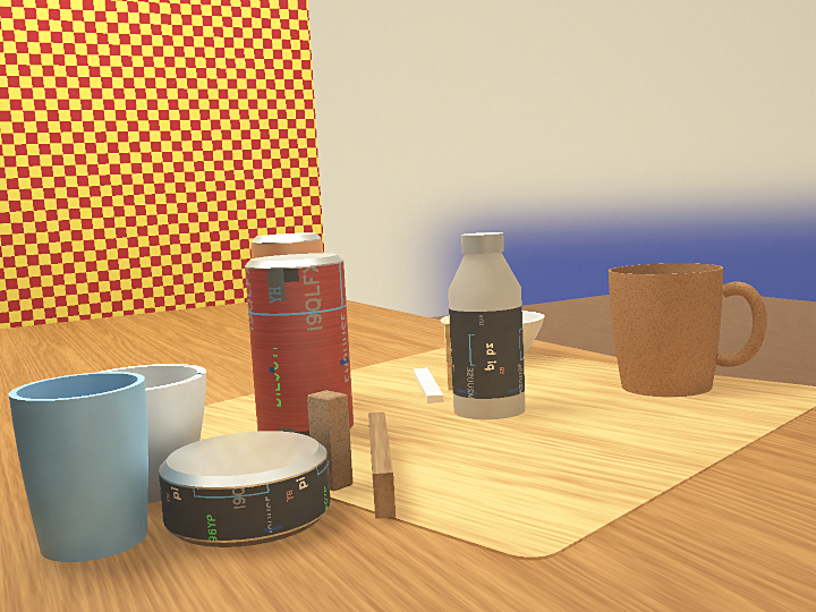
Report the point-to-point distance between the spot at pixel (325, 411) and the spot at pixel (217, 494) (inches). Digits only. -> 3.4
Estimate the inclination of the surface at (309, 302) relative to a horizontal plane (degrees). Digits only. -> 90
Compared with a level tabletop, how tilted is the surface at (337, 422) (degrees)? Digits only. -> 90
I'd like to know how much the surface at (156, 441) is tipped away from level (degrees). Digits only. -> 78
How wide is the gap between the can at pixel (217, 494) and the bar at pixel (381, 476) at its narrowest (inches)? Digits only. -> 0.9
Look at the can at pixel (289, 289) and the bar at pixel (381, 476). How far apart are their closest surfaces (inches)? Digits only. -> 1.2
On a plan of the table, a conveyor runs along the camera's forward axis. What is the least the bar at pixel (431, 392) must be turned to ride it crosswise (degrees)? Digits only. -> 85
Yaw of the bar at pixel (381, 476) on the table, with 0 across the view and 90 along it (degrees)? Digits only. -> 86
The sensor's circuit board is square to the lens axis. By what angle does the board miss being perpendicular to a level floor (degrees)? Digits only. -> 7
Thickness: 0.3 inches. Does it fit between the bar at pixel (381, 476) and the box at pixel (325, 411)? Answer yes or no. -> Yes.
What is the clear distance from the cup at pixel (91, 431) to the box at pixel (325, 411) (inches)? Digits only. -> 3.5
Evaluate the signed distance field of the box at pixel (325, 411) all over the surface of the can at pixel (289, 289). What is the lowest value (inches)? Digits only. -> 2.8
